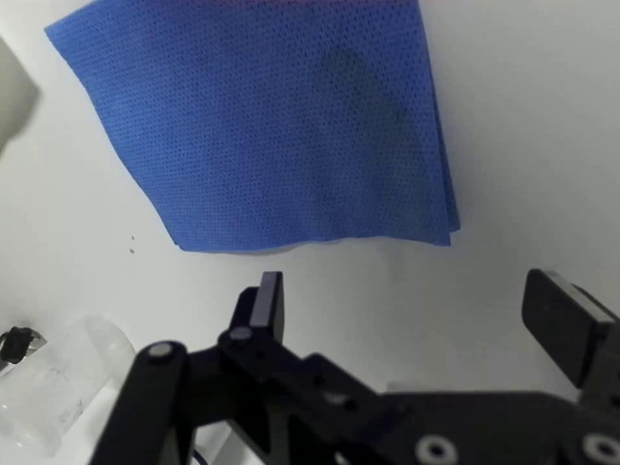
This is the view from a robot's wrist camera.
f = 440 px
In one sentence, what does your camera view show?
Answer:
My view shows a folded blue cloth lying on a white surface, with the black parts of a gripper in the foreground.
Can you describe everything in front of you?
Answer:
A folded blue cloth with a fine dotted texture lies on a white surface, with a few tiny dark specks near it. Black gripper parts with visible screws reach in from the bottom and right edges. At the lower left there is a translucent, whitish cylindrical object with something black beside it.
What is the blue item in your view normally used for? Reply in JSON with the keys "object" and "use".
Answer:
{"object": "blue cloth", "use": "wiping and cleaning surfaces"}
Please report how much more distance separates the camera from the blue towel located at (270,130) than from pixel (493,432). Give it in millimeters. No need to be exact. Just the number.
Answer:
206
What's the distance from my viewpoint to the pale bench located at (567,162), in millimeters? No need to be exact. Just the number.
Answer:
228
